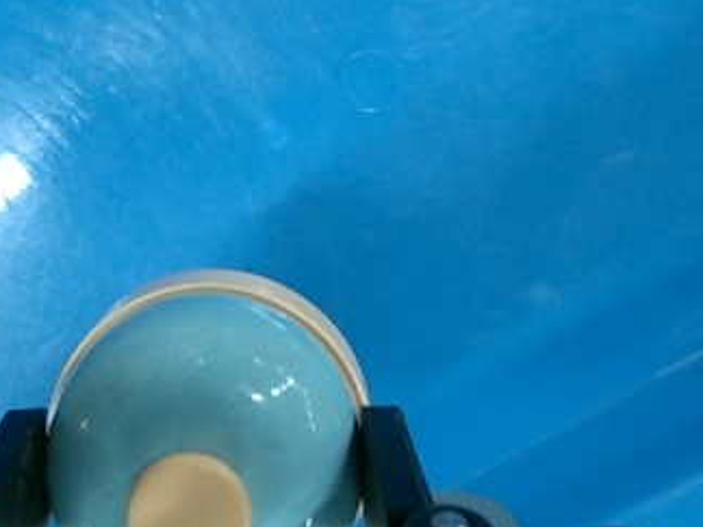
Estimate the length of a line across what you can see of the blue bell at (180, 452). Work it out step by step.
Real span ≈ 5.3 cm
Endpoints: (48, 452), (354, 452)
Apparent span = 354 - 48 = 306 px
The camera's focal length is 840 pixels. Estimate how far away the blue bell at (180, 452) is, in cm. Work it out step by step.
Distance from the camera = focal length · real span / apparent span = 840 · 5.3 / 306 = 14.5 cm
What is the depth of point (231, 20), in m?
0.22
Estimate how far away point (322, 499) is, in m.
0.14
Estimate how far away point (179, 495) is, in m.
0.13
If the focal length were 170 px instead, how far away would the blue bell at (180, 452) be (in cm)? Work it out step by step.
Distance from the camera = focal length · real span / apparent span = 170 · 5.3 / 306 = 2.9 cm
